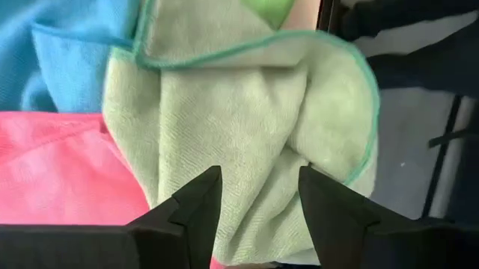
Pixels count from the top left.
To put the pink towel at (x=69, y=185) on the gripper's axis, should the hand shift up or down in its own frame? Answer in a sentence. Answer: In the gripper frame, pointing straight at the pink towel at (x=69, y=185) requires the gripper to move down.
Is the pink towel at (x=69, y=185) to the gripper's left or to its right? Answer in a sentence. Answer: For alignment with the pink towel at (x=69, y=185), the direction of travel is left.
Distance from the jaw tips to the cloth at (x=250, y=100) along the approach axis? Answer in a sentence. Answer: The approach-axis offset between the TCP and the cloth at (x=250, y=100) is 3.0 in.
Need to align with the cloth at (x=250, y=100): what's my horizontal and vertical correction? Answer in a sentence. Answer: For a straight-on approach to the cloth at (x=250, y=100), shift the end effector 0.1 in to the left and 0.8 in up.
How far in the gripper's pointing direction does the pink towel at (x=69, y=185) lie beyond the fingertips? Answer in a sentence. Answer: The forward offset of the pink towel at (x=69, y=185) from the gripper's fingertips along the tool axis is 1.8 in.
